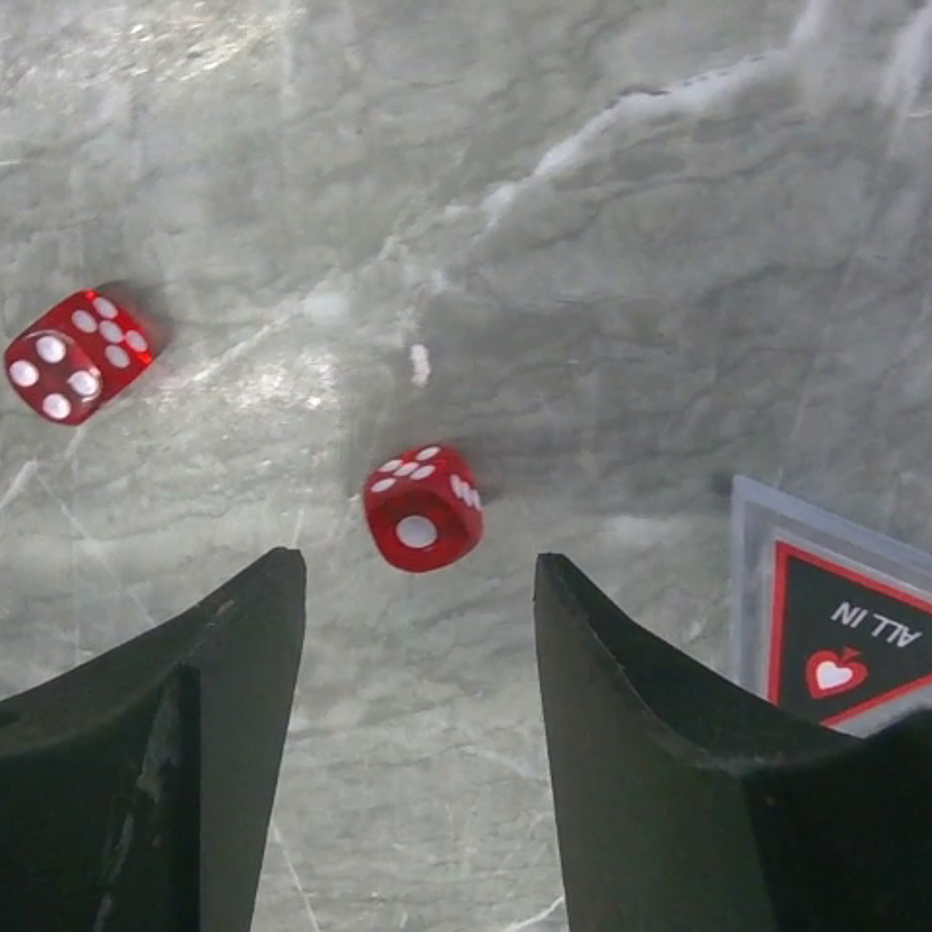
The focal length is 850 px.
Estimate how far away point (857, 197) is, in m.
0.134
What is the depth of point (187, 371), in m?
0.159
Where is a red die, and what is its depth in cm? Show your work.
Pixel: (422, 503)
Endpoints: (403, 454), (443, 566)
Apparent span = √((443 - 403)² + (566 - 454)²) = 119 px
Real span ≈ 2.2 cm
Distance from the camera = focal length × real span / apparent span = 850 × 2.2 / 119 = 15.7 cm
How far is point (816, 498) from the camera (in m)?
0.159
